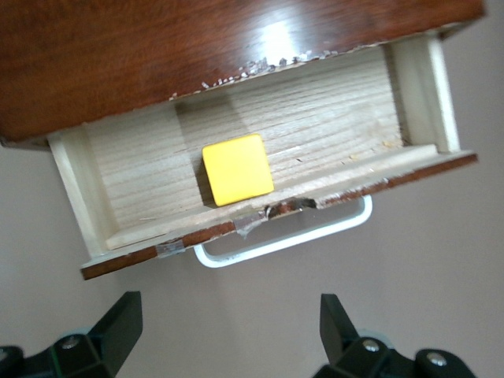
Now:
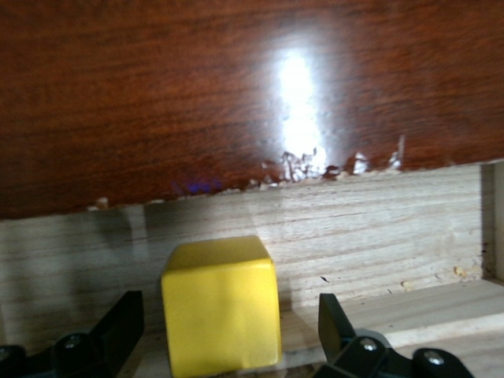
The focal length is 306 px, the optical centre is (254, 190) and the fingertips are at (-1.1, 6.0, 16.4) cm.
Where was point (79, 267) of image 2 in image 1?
[150, 172]
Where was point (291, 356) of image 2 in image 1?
[281, 193]
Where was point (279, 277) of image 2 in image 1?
[270, 161]
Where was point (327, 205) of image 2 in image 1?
[292, 113]
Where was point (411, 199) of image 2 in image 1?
[345, 101]
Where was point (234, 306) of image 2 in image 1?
[243, 160]
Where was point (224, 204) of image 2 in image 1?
[229, 121]
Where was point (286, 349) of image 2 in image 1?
[277, 189]
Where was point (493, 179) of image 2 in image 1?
[397, 80]
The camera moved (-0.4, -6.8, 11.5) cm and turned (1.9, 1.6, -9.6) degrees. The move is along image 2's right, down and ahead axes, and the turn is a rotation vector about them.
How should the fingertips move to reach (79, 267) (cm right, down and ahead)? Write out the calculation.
Match in image 1: (150, 172)
Lens distortion: small
With the camera's turn undone = (150, 172) rotated by (-1.9, -1.6, 9.6) degrees = (144, 164)
Disparity in y = 164 - 267 = -103 px
Pixels from centre = 164 - 190 = -26 px
Depth = (focal length · move down - pixels from centre · move ahead) / disparity = (306 · (-6.8) - (-26) · 11.5) / (-103) = (-2080.8 - (-299)) / (-103) = -1781.8 / (-103) = 17.3 cm
Right of the camera = (x - centre x) · depth / focal length = (79 - 254) · 17.3 / 306 = -9.9 cm
Down from the camera = (y - centre y) · depth / focal length = (267 - 190) · 17.3 / 306 = 4.4 cm
Offset = (right, down, depth) - fingertips = (-9.9, 4.4, 17.3) - (-1.1, 6.0, 16.4) = (-8.8, -1.6, 0.9) cm
Between the fingers? no
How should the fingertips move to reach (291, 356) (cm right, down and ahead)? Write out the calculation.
Match in image 1: (281, 193)
Lens distortion: small
With the camera's turn undone = (281, 193) rotated by (-1.9, -1.6, 9.6) degrees = (271, 207)
Disparity in y = 207 - 356 = -149 px
Pixels from centre = 207 - 190 = 17 px
Depth = (focal length · move down - pixels from centre · move ahead) / disparity = (306 · (-6.8) - 17 · 11.5) / (-149) = (-2080.8 - 195.5) / (-149) = -2276.3 / (-149) = 15.3 cm
Right of the camera = (x - centre x) · depth / focal length = (291 - 254) · 15.3 / 306 = 1.9 cm
Down from the camera = (y - centre y) · depth / focal length = (356 - 190) · 15.3 / 306 = 8.3 cm
Offset = (right, down, depth) - fingertips = (1.9, 8.3, 15.3) - (-1.1, 6.0, 16.4) = (3.0, 2.3, -1.1) cm
Between the fingers? no
